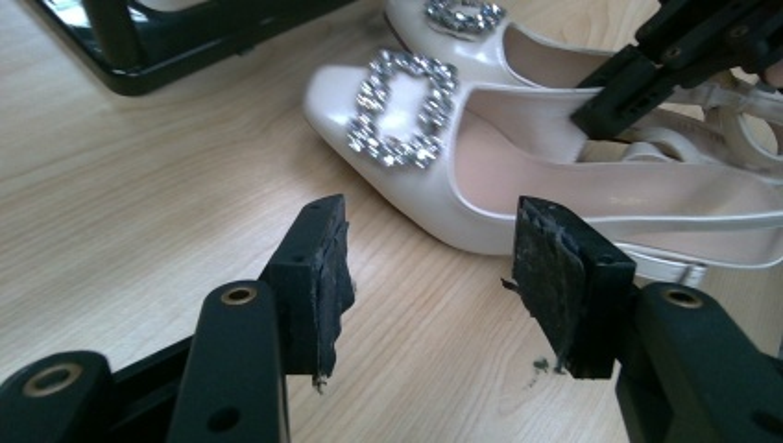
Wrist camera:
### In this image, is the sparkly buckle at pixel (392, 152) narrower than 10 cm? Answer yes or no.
yes

